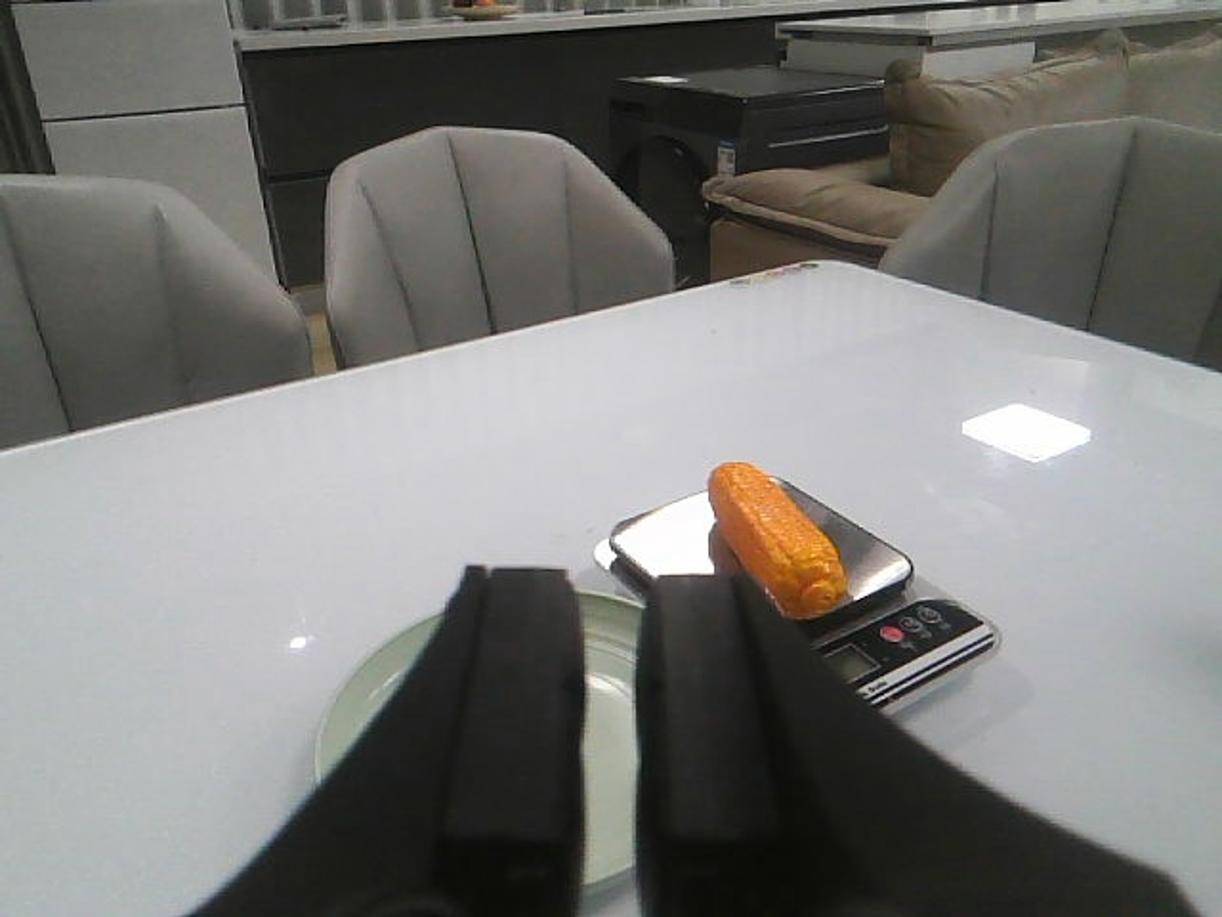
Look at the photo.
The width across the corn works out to 43 millimeters.
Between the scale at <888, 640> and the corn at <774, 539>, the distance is 81 millimeters.
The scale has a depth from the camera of 498 millimeters.
